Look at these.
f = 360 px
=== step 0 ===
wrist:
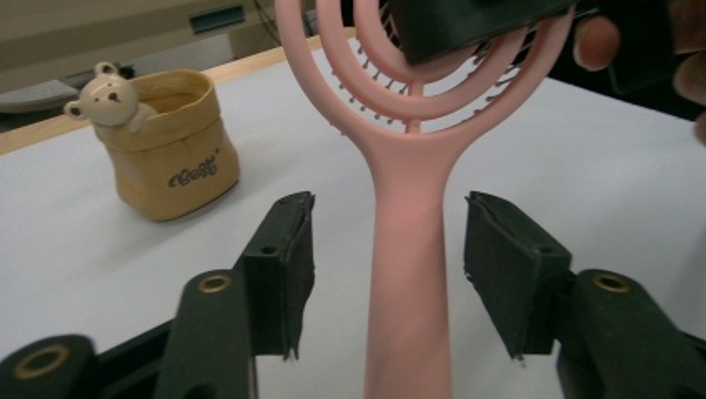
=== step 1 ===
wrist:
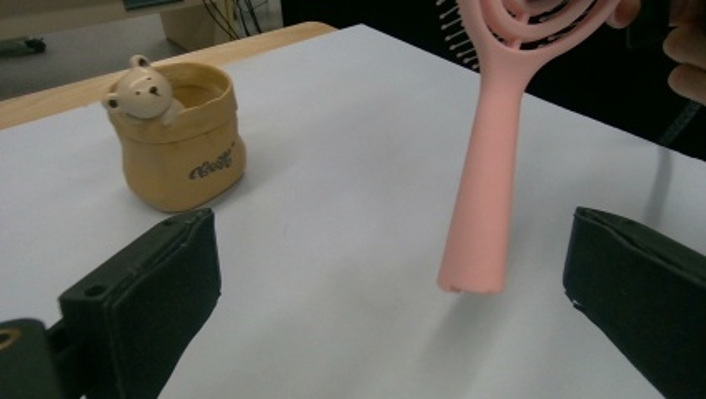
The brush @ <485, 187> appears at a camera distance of 6.3 inches.
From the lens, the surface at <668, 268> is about 2.6 inches away.
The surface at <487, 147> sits 6.3 inches from the camera.
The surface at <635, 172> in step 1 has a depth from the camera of 13.8 inches.
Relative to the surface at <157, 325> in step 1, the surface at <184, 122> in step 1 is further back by 6.1 inches.
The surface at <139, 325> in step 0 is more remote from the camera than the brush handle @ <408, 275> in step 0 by 3.7 inches.
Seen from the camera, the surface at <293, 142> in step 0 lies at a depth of 12.8 inches.
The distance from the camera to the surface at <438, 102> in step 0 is 3.9 inches.
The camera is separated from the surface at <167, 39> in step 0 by 51.8 inches.
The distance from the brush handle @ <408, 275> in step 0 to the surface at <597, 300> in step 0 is 1.9 inches.
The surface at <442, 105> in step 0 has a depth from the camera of 3.9 inches.
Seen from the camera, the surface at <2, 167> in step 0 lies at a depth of 12.2 inches.
